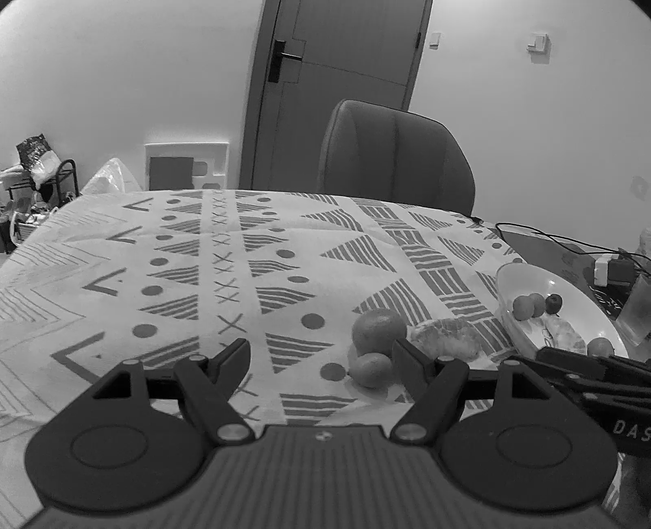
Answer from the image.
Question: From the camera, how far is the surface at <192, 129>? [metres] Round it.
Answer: Approx. 1.3 m.

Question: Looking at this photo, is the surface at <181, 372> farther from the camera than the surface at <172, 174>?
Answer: No.

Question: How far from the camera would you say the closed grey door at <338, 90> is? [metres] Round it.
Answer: Approx. 1.4 m.

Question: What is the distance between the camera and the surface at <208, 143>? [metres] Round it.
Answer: Approx. 1.4 m.

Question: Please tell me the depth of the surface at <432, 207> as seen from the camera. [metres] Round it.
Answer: Approx. 0.8 m.

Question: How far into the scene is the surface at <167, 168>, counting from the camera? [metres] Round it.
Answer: Approx. 1.3 m.

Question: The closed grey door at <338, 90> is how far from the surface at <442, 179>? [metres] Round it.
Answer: Approx. 1.0 m.

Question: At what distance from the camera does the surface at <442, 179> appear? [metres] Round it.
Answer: Approx. 0.8 m.

